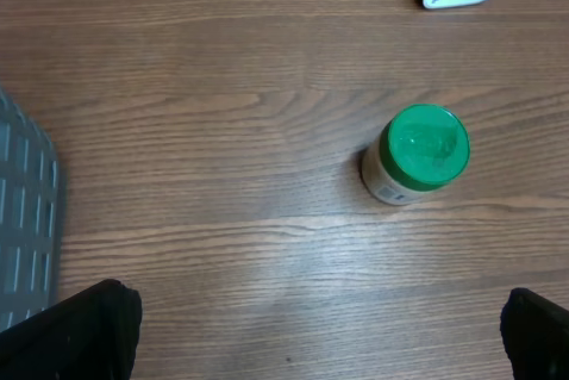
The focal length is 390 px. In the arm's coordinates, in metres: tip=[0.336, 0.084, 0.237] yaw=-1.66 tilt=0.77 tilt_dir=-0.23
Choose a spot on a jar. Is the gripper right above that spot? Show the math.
Jar: at (417, 154)
Spot straight below the gripper: (280, 291)
Gap right in the picture ≈ 0.095 m
Gap up in the picture ≈ 0.098 m
Picture right, in the arm's axes = (cos(yaw), sin(yaw)) = (cos(-1.66), sin(-1.66)) = (-0.089, -0.996)
Picture up, in the arm's axes = (-sin(yaw), cos(yaw)) = (0.996, -0.089)
Move = gap right × picture right + gap up × picture up = 0.095 × (-0.089, -0.996) + 0.098 × (0.996, -0.089) = (0.089, -0.103) m
New position = tip + move = (0.336, 0.084) + (0.089, -0.103) = (0.425, -0.019) m
Distance to move = √(0.089² + (-0.103)²) = 0.136 m
Lined up (within 0.02 m)? 0.136 ≥ 0.02, so no
